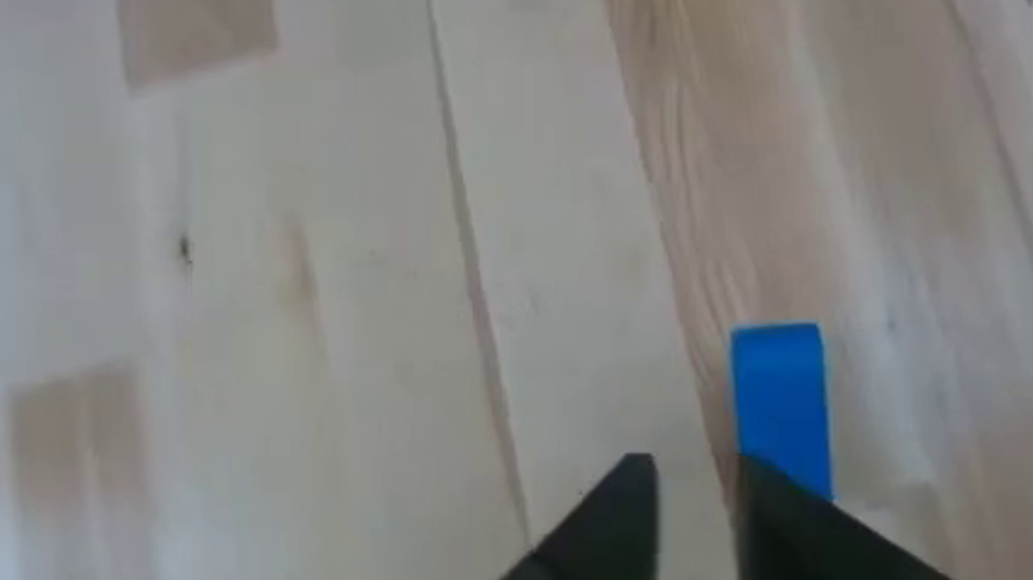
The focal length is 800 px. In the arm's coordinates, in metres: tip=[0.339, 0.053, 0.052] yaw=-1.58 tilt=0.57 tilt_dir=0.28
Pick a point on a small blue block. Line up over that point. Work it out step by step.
Small blue block: pixel (783, 405)
Where the gripper would land: (726, 490)
Gap right in the picture: about 0.012 m
Gap up in the picture: about 0.016 m
Picture right, in the arm's axes = (cos(yaw), sin(yaw)) = (cos(-1.58), sin(-1.58)) = (-0.009, -1.000)
Picture up, in the arm's axes = (-sin(yaw), cos(yaw)) = (1.000, -0.009)
Move = gap right * picture right + gap up * picture up = 0.012 * (-0.009, -1.000) + 0.016 * (1.000, -0.009) = (0.016, -0.012) m
Goal = tip + move = (0.339, 0.053) + (0.016, -0.012) = (0.355, 0.041) m
Distance to move = sqrt(0.016^2 + (-0.012)^2) = 0.02000 m
Lined up before the move (within 0.02 m)? 0.02000 >= 0.02, so no
